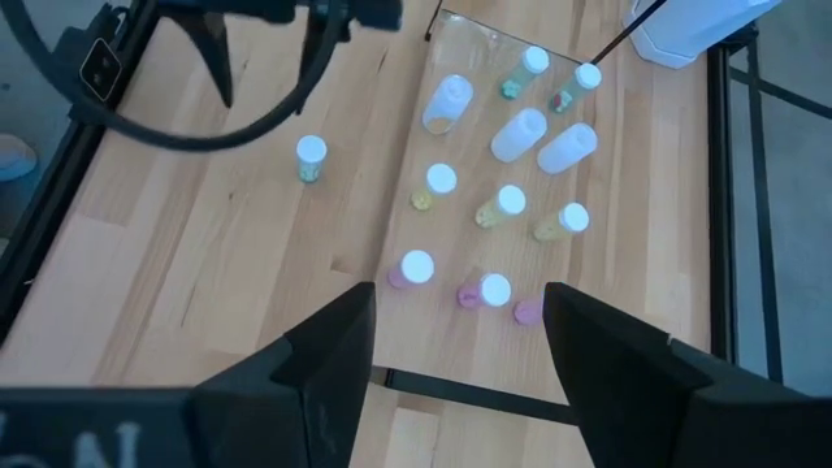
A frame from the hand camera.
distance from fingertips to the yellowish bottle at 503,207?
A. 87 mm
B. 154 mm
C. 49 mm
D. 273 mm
D.
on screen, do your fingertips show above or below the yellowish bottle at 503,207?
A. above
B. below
B.
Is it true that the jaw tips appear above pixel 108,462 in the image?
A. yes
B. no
A.
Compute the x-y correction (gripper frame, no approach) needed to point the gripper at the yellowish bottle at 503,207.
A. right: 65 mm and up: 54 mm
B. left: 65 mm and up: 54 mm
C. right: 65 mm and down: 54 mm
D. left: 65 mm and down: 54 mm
C.
